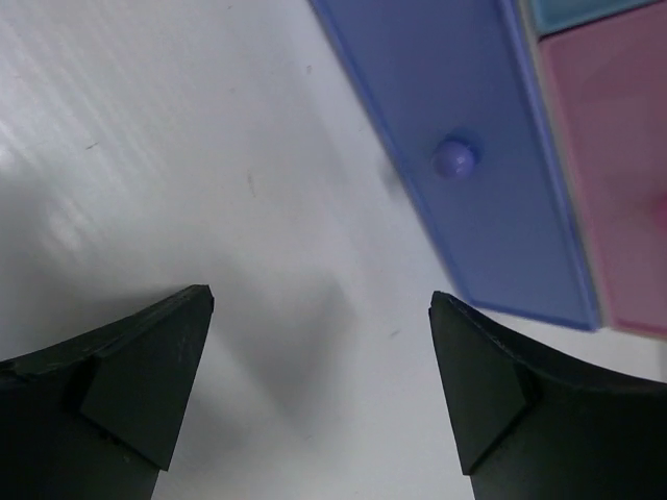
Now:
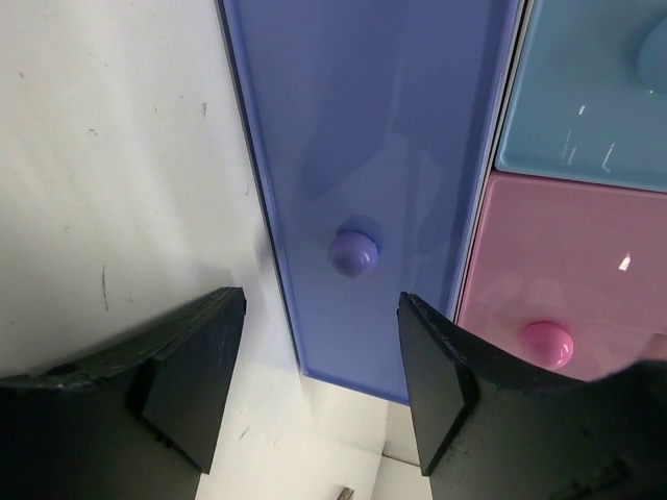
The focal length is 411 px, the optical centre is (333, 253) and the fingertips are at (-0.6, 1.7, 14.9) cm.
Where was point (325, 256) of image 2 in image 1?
[428, 166]
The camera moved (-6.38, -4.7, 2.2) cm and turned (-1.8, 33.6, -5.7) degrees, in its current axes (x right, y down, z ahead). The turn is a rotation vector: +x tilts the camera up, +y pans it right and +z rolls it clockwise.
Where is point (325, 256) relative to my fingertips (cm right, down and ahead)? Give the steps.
In image 1: (428, 166)
Lens distortion: small
Corrected for the turn = (428, 166) rotated by (1.8, -33.6, 5.7) degrees = (188, 146)
Disparity in x = 188 - 325 = -137 px
Pixels from centre = 188 - 333 = -145 px
Depth = (focal length × move right - pixels from centre × move ahead) / disparity = (411 × (-6.38) - (-145) × 2.2) / (-137) = (-2622.18 - (-319)) / (-137) = -2303.18 / (-137) = 16.8 cm
Right of the camera = (x - centre x) × depth / focal length = (325 - 333) × 16.8 / 411 = -0.3 cm
Down from the camera = (y - centre y) × depth / focal length = (256 - 253) × 16.8 / 411 = 0.1 cm
Offset = (right, down, depth) - fingertips = (-0.3, 0.1, 16.8) - (-0.6, 1.7, 14.9) = (0.3, -1.6, 1.9) cm
Would the fingertips close on that exact spot? no
